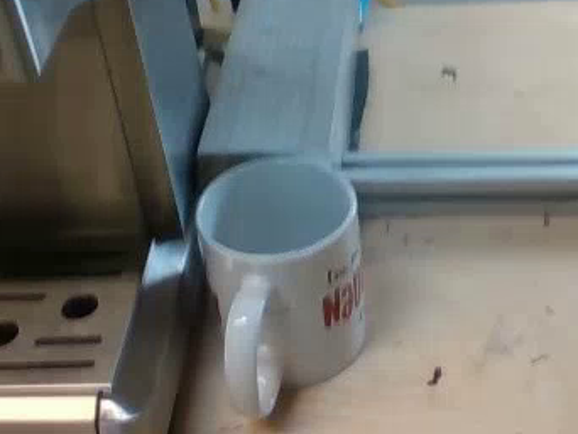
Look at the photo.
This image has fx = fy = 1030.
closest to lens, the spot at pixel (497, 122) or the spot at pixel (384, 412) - the spot at pixel (384, 412)
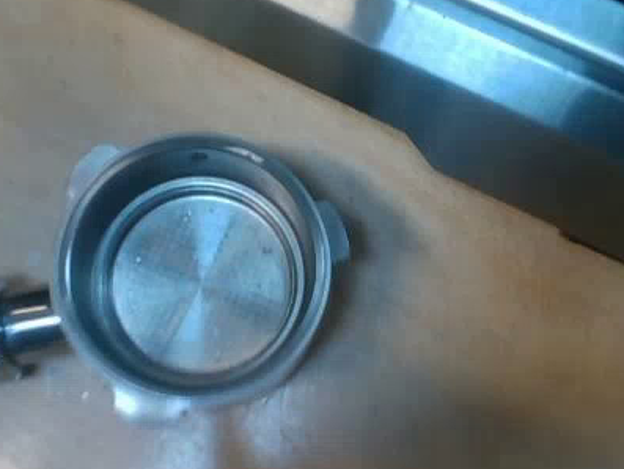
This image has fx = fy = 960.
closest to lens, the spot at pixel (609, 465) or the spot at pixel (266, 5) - the spot at pixel (266, 5)
